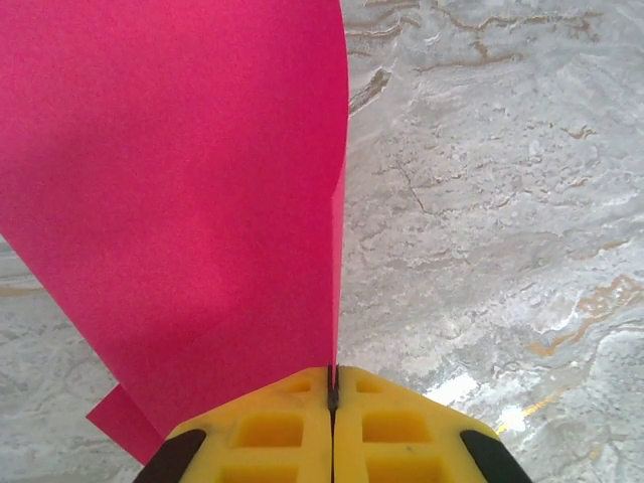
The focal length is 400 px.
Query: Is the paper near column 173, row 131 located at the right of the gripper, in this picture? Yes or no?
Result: No.
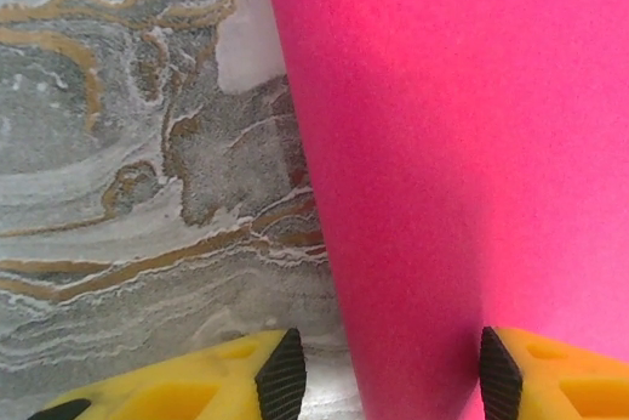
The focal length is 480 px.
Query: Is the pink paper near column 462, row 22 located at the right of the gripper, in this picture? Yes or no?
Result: Yes.
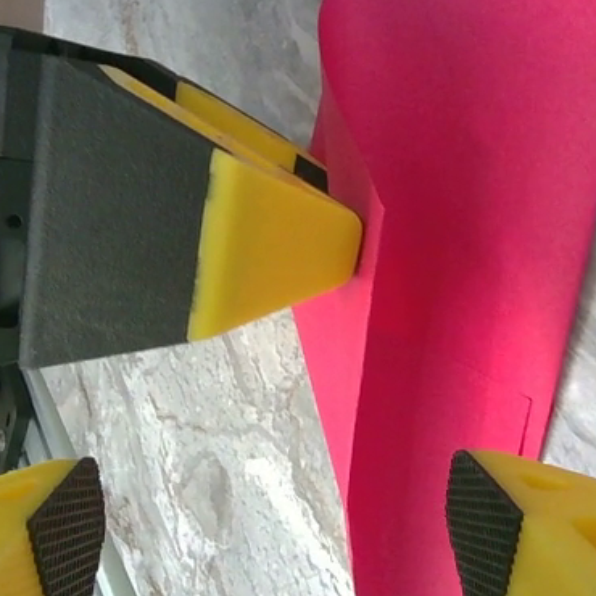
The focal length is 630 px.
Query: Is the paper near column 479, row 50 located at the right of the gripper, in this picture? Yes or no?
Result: Yes.
